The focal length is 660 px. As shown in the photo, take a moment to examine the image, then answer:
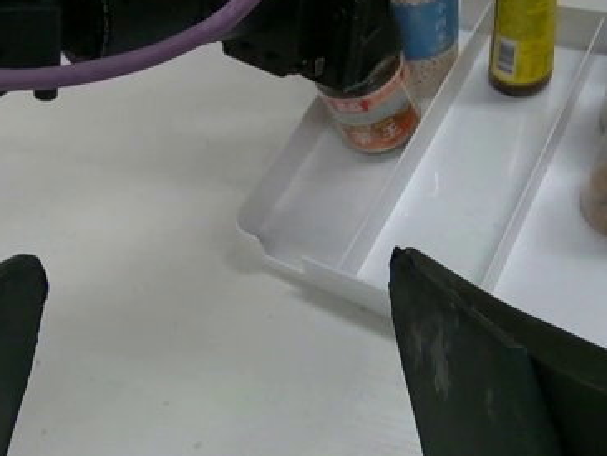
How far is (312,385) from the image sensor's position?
15.80 inches

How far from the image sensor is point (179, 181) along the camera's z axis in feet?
1.66

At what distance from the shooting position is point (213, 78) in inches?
22.23

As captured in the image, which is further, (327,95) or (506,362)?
(327,95)

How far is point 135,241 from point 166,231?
0.03 m

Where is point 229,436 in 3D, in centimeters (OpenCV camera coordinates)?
(-4.4, 12.3, 39.3)

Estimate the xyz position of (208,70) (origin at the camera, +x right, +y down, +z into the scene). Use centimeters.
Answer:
(-8.6, -14.1, 57.2)

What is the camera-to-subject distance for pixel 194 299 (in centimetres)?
44.7

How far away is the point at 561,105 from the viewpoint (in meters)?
0.48

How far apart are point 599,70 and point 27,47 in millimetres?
410

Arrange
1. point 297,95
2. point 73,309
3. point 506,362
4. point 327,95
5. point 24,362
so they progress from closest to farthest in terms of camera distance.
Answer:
point 506,362, point 24,362, point 327,95, point 73,309, point 297,95

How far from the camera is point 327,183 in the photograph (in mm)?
478

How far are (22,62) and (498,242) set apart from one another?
12.11 inches

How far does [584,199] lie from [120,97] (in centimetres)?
38.5

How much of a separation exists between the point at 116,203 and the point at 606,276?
13.51 inches

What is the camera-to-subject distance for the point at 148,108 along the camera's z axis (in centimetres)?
56.0

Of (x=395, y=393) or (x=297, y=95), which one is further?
(x=297, y=95)

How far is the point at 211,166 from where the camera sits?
51.0 cm

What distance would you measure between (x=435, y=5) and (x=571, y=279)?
19.3cm

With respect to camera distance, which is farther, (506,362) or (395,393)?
(395,393)

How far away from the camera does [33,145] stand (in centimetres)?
56.2

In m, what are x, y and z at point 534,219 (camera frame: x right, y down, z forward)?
(0.146, -0.006, 0.432)

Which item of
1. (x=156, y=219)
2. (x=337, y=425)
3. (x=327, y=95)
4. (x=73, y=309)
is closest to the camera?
(x=337, y=425)
